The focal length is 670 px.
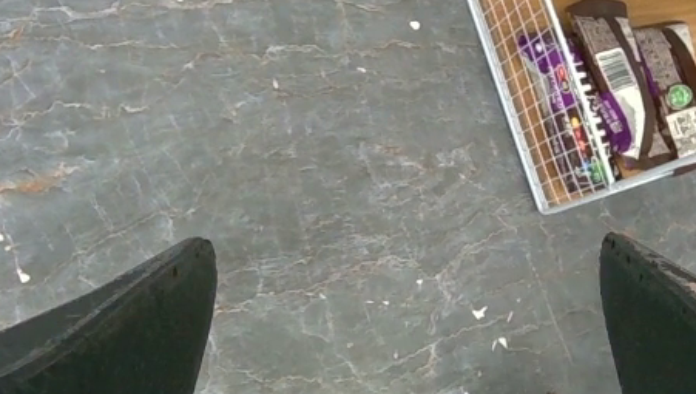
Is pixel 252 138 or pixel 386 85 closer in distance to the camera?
pixel 252 138

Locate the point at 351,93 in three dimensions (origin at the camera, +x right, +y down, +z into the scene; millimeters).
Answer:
(3, -69, 442)

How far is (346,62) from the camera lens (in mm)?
446

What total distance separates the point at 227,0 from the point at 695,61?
0.371m

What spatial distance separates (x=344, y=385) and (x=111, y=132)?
0.659 ft

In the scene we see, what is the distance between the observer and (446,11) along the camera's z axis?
475mm

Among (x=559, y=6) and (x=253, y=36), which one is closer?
(x=253, y=36)

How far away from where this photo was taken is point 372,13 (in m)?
0.459

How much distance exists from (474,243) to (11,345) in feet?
1.231

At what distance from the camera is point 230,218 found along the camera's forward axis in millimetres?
405

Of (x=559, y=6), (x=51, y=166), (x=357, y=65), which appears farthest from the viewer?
(x=559, y=6)

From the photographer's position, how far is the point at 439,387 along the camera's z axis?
0.419 meters

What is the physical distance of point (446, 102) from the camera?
46.0 centimetres

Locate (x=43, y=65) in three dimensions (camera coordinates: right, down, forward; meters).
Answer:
(-0.172, -0.075, 0.394)

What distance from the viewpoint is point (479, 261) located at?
44.3cm

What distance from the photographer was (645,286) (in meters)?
0.116

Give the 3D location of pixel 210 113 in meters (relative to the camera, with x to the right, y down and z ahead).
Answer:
(-0.082, -0.051, 0.414)

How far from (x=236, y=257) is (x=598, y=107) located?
0.265 m

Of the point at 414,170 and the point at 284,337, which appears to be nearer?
the point at 284,337

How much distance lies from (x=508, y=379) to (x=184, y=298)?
1.128 feet

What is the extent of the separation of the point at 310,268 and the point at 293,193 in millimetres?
47

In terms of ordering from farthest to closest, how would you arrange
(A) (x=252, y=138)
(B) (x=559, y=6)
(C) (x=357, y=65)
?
(B) (x=559, y=6) → (C) (x=357, y=65) → (A) (x=252, y=138)

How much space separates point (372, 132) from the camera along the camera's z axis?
1.447 feet
